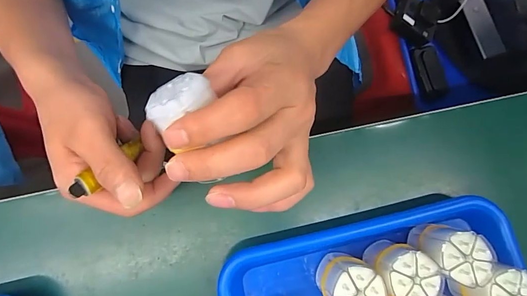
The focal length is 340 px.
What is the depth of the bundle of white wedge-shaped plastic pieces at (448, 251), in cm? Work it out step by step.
Edges: (418, 226), (485, 283)
Real size ≈ 7.0 cm
Apparent size = sqrt((485 - 418)^2 + (283 - 226)^2) = 88 px
Distance = focal length * real size / apparent size = 340 * 7.0 / 88 = 27.0 cm
